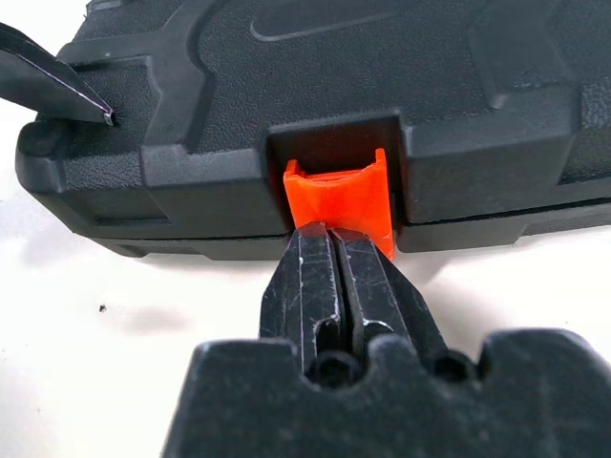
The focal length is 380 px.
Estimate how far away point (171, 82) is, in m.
0.12
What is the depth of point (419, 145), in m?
0.09
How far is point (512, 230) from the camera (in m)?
0.12
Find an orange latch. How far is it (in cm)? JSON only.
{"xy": [339, 196], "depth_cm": 9.4}
